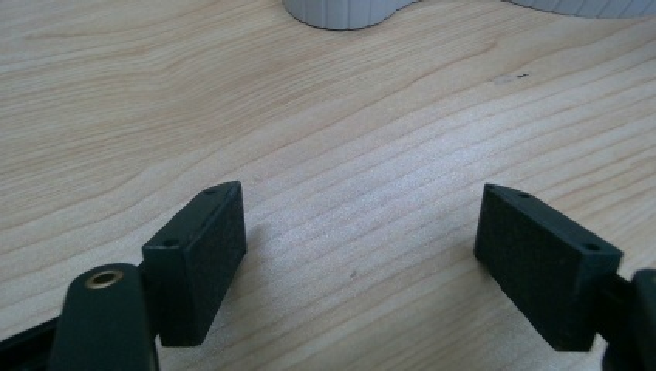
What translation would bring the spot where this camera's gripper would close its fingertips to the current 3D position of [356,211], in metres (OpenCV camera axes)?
(0.002, 0.005, 0.032)

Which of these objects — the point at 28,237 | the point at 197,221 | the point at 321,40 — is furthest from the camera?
the point at 321,40

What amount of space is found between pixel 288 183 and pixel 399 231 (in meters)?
0.052

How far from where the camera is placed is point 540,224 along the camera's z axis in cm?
7.4

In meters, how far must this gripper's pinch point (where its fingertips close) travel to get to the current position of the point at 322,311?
0.045

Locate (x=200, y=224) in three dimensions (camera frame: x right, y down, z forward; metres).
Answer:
(-0.026, 0.008, 0.070)

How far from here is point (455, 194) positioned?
14.9 centimetres

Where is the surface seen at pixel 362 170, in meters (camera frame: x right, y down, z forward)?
(0.017, -0.006, 0.154)

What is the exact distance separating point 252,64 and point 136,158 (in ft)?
0.249

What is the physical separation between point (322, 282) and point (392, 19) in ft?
0.538

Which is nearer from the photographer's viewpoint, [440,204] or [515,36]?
[440,204]

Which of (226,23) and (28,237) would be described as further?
(226,23)

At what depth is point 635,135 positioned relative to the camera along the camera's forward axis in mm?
167

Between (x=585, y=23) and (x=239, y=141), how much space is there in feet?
0.739

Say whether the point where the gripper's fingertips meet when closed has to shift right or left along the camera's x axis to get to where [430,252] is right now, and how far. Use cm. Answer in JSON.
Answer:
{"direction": "right", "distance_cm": 3.2}

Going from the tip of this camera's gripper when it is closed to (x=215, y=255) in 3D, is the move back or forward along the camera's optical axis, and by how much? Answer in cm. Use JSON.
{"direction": "back", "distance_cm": 3.7}

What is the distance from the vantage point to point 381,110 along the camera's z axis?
0.171 m

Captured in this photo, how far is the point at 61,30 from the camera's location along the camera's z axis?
19.4cm

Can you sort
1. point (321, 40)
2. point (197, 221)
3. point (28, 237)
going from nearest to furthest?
1. point (197, 221)
2. point (28, 237)
3. point (321, 40)

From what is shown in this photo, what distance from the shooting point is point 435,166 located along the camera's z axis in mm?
156

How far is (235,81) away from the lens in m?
0.174

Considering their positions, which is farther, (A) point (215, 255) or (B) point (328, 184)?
(B) point (328, 184)

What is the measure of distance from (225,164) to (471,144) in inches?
4.61

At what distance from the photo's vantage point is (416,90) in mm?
178

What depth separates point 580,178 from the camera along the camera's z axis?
155 millimetres

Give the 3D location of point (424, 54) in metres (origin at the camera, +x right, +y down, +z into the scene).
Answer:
(0.056, -0.075, 0.192)

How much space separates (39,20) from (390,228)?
0.772ft
